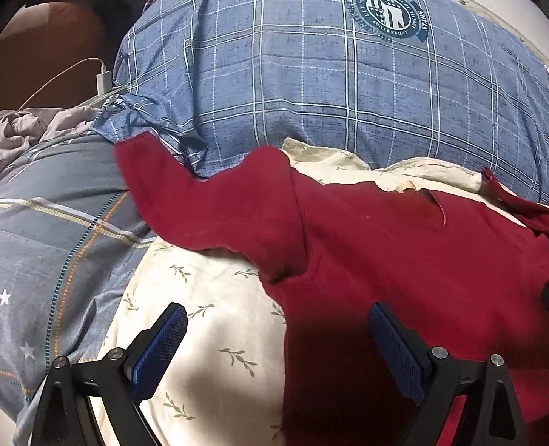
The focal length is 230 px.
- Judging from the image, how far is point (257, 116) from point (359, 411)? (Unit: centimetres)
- Roughly 37.8 cm
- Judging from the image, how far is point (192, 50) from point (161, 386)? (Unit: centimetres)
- Roughly 45.4 cm
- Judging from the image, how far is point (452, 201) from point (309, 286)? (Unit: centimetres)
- Roughly 25.9 cm
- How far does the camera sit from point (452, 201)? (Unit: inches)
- Roughly 10.1 in
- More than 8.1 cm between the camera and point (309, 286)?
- Yes
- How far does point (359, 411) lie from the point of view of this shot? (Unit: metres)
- Roughly 0.088 m
